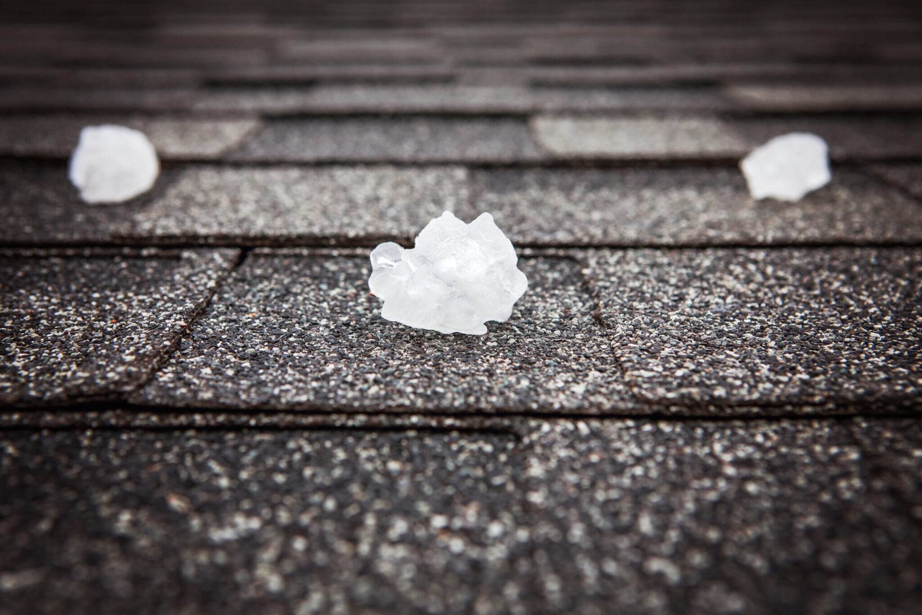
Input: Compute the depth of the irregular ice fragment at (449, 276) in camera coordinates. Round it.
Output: 9in
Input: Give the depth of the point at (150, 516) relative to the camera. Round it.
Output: 6in
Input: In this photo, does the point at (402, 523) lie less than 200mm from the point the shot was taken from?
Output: yes
